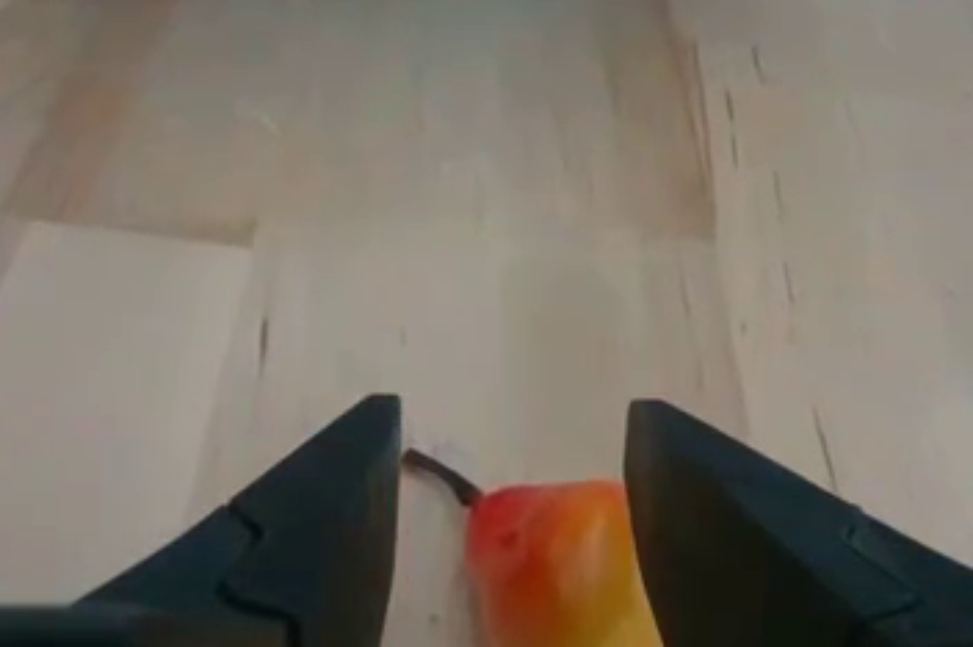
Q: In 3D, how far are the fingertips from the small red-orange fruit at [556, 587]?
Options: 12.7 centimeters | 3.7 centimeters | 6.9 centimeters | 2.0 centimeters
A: 2.0 centimeters
